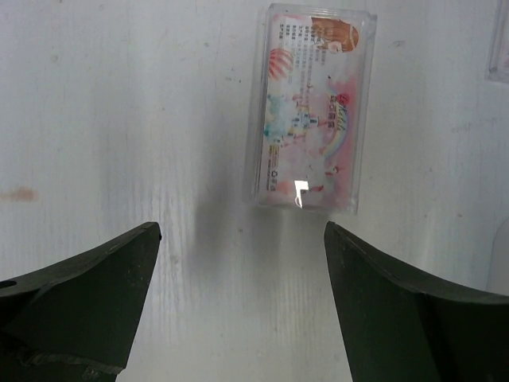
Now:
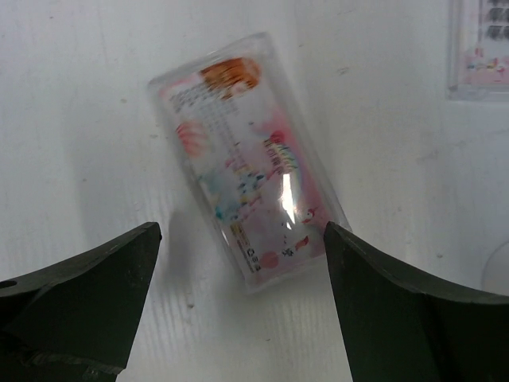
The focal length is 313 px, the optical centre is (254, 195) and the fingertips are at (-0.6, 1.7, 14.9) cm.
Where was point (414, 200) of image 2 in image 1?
[445, 163]
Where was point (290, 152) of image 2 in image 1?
[346, 115]
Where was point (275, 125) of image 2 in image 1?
[346, 89]
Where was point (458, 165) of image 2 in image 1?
[487, 139]
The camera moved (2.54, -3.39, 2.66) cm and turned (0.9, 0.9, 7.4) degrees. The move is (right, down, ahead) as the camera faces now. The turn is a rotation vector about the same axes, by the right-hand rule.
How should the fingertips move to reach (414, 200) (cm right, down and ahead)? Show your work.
Same point in image 1: (445, 163)
Lens distortion: small
Corrected for the turn = (445, 163) rotated by (-0.9, -0.9, -7.4) degrees = (433, 144)
Shift in y = 144 - 200 = -56 px
Pixels from centre = 144 - 195 = -51 px
Depth = (focal length × move down - pixels from centre × move ahead) / shift = (313 × (-3.39) - (-51) × 2.66) / (-56) = (-1061.07 - (-135.66)) / (-56) = -925.41 / (-56) = 16.5 cm
Right of the camera = (x - centre x) × depth / focal length = (414 - 254) × 16.5 / 313 = 8.4 cm
Down from the camera = (y - centre y) × depth / focal length = (200 - 195) × 16.5 / 313 = 0.3 cm
Offset = (right, down, depth) - fingertips = (8.4, 0.3, 16.5) - (-0.6, 1.7, 14.9) = (9.0, -1.4, 1.6) cm
Between the fingers? no
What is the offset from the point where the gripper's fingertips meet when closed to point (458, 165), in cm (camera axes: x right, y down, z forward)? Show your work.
Same point in image 1: (487, 139)
Lens distortion: small
Corrected for the turn = (487, 139) rotated by (-0.9, -0.9, -7.4) degrees = (470, 116)
Shift in y = 116 - 165 = -49 px
Pixels from centre = 116 - 195 = -79 px
Depth = (focal length × move down - pixels from centre × move ahead) / shift = (313 × (-3.39) - (-79) × 2.66) / (-49) = (-1061.07 - (-210.14)) / (-49) = -850.93 / (-49) = 17.4 cm
Right of the camera = (x - centre x) × depth / focal length = (458 - 254) × 17.4 / 313 = 11.3 cm
Down from the camera = (y - centre y) × depth / focal length = (165 - 195) × 17.4 / 313 = -1.7 cm
Offset = (right, down, depth) - fingertips = (11.3, -1.7, 17.4) - (-0.6, 1.7, 14.9) = (11.9, -3.4, 2.5) cm
Between the fingers? no
